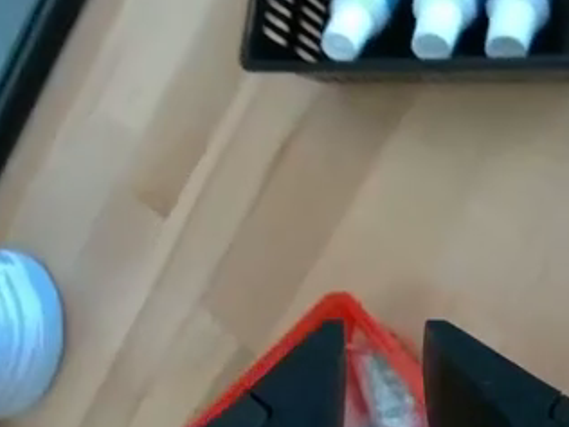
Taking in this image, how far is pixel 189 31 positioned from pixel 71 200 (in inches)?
5.14

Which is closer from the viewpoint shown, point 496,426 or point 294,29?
point 496,426

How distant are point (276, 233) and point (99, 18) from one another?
0.649ft

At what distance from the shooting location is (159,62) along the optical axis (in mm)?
359

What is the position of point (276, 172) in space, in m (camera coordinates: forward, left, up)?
(0.308, 0.003, 0.021)

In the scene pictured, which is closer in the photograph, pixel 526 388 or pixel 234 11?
pixel 526 388

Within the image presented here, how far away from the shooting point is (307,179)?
0.977 ft

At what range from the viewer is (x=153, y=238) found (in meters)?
0.343

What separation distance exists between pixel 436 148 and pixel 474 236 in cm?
4.5

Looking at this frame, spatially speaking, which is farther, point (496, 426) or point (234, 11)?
point (234, 11)

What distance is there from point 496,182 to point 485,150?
16 millimetres

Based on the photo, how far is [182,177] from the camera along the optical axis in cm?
33.9

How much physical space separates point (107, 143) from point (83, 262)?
7.5 cm

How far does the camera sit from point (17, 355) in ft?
1.111

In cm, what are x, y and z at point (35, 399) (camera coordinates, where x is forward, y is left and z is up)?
(36.5, 15.3, -11.5)

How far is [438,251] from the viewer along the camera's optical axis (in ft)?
0.849

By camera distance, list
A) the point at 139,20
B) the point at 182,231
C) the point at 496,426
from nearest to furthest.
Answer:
the point at 496,426 < the point at 182,231 < the point at 139,20

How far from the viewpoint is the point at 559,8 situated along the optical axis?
0.246 m

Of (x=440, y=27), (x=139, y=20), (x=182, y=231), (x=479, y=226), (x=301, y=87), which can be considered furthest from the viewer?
(x=139, y=20)

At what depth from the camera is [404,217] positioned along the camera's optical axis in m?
0.269

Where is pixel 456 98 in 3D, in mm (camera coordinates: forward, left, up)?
(265, -79, 53)

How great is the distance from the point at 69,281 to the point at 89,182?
0.063 meters

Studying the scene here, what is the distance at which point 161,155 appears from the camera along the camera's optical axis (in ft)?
1.144
